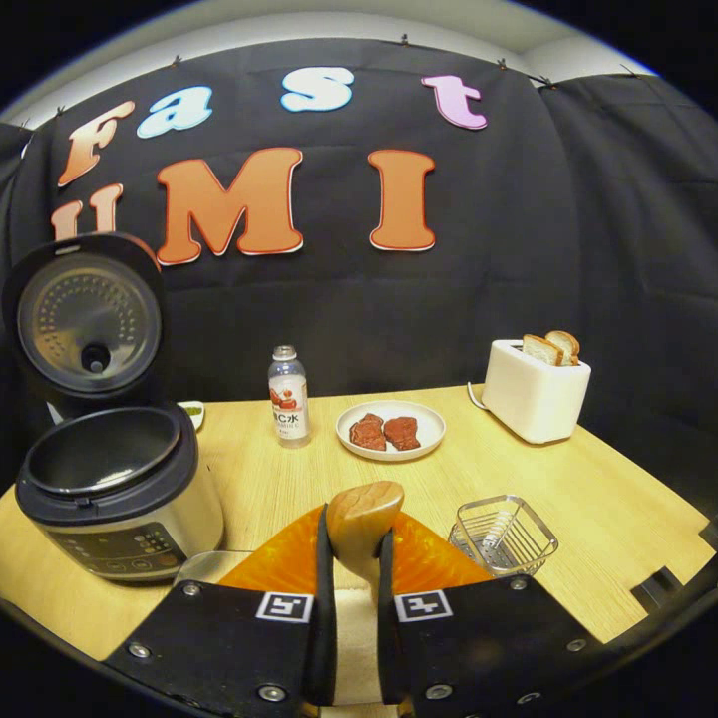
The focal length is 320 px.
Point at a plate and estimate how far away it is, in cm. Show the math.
Pixel: (389, 410)
Opposite edges: (336, 430), (445, 430)
Size in pixels = 445 - 336 = 109 px
Physical size ~ 20.8 cm
Depth = focal length * physical size / size in pixels = 320 * 20.8 / 109 = 61.1 cm
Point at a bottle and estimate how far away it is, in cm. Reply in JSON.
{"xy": [287, 375], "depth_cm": 52.2}
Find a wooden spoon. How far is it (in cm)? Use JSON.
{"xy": [362, 512], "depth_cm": 10.7}
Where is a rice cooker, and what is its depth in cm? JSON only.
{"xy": [114, 485], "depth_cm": 19.2}
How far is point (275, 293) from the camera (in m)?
0.719
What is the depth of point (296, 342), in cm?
76.9
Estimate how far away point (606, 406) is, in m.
0.708
